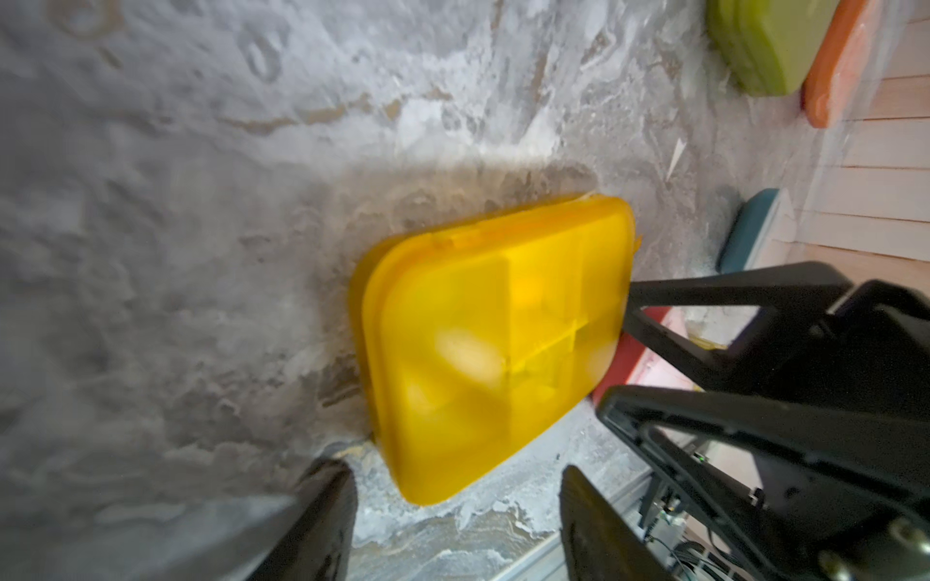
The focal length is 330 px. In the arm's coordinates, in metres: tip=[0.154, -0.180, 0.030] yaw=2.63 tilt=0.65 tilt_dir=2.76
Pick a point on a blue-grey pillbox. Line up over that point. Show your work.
Blue-grey pillbox: at (750, 226)
Going straight down, the gripper lands at: (457, 481)
Offset right in the picture: about 0.263 m
Offset up in the picture: about 0.038 m
Picture right, in the arm's axes = (cos(yaw), sin(yaw)) = (cos(2.63), sin(2.63)) = (-0.872, 0.490)
Picture up, in the arm's axes = (-sin(yaw), cos(yaw)) = (-0.490, -0.872)
Move = offset right * picture right + offset up * picture up = 0.263 * (-0.872, 0.490) + 0.038 * (-0.490, -0.872) = (-0.248, 0.096) m
New position = tip + move = (0.154, -0.180) + (-0.248, 0.096) = (-0.094, -0.084) m
Distance to move = sqrt((-0.248)^2 + 0.096^2) = 0.266 m
Lined up before moving (within 0.02 m)? 0.266 >= 0.02, so no
